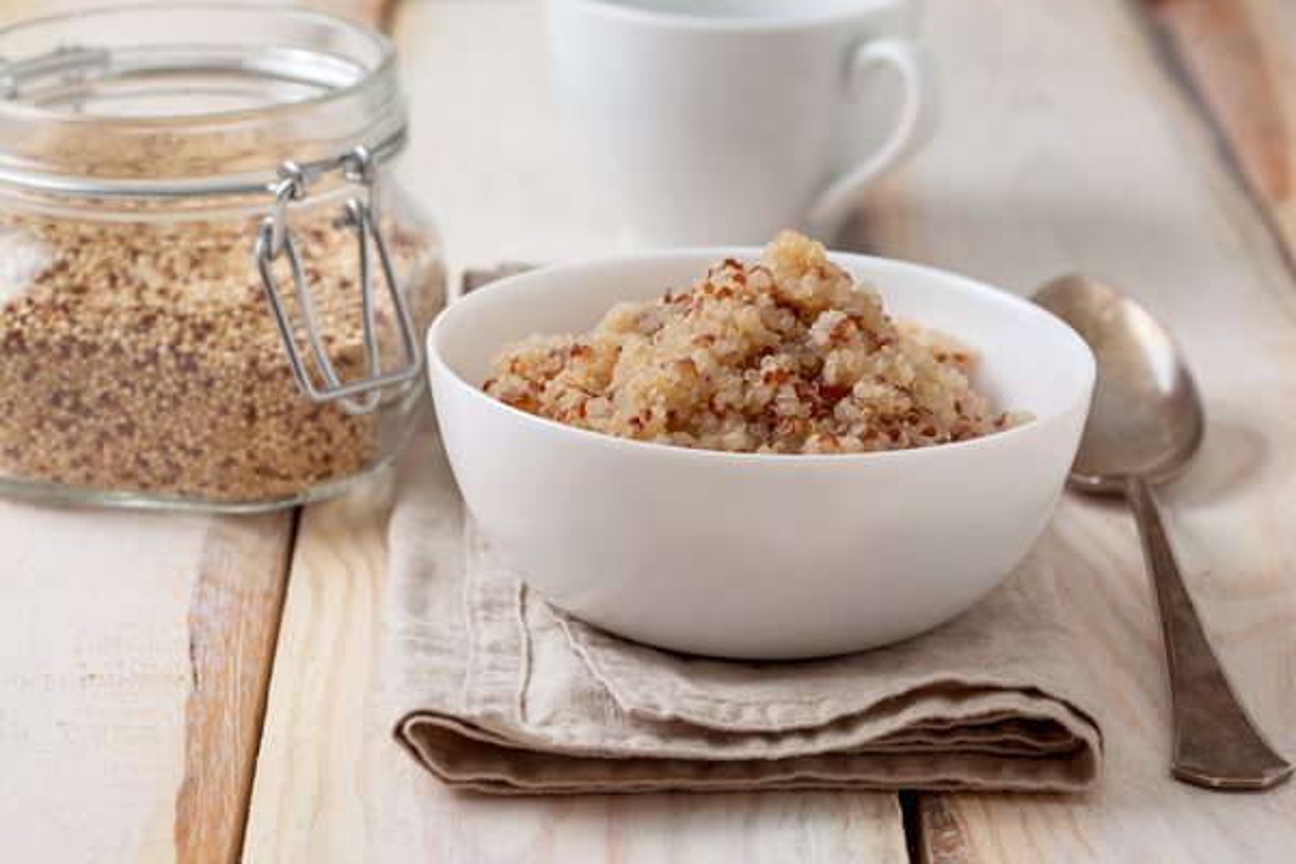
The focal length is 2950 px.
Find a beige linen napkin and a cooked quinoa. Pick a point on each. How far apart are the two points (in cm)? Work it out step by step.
Beige linen napkin: pixel (696, 709), depth ≈ 58.0 cm
Cooked quinoa: pixel (757, 366), depth ≈ 60.0 cm
Gap in the image plane ≈ 6.9 cm
Depth gap = 60.0 - 58.0 = 2.0 cm
Straight-line distance = √(gap in the image plane² + depth gap²) = √(6.9² + 2.0²) = 7.2 cm
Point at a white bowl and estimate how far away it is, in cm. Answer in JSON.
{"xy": [759, 508], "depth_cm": 57.3}
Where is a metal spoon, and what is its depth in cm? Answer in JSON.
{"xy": [1130, 467], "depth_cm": 70.9}
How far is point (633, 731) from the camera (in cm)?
58.0
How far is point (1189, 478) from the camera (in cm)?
72.4
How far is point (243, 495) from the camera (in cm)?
69.0
